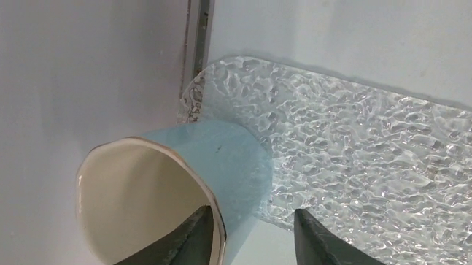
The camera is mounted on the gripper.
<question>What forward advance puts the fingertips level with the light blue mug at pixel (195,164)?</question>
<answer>5 mm more.</answer>
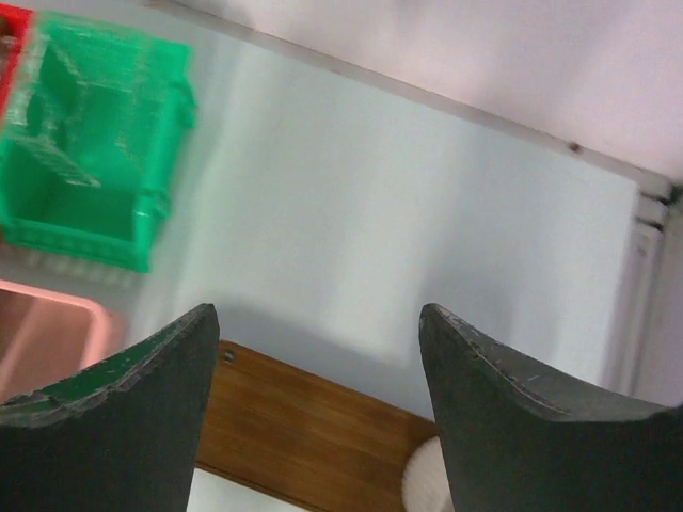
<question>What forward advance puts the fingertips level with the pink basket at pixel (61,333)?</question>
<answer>115 mm more.</answer>
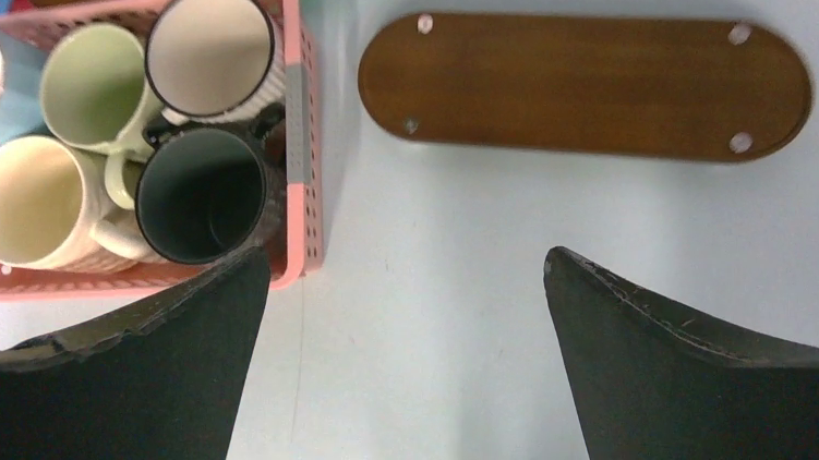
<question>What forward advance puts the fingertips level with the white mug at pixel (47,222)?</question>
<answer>125 mm more.</answer>
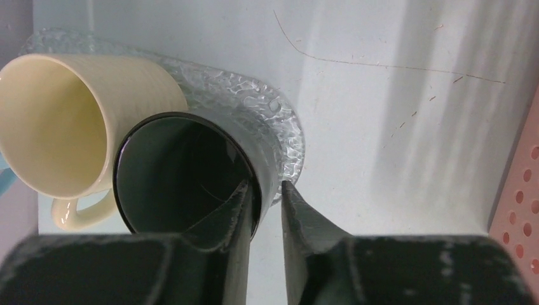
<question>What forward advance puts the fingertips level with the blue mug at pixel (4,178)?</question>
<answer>51 mm more.</answer>
